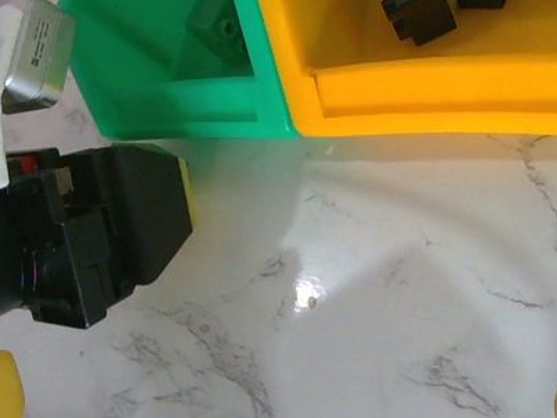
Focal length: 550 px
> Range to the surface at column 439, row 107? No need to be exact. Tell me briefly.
194 mm from the camera.
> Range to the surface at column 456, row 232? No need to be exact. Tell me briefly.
217 mm from the camera.
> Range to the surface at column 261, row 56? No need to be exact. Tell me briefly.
215 mm from the camera.
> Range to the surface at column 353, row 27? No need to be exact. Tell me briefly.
246 mm from the camera.
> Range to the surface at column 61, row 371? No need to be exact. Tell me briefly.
301 mm from the camera.
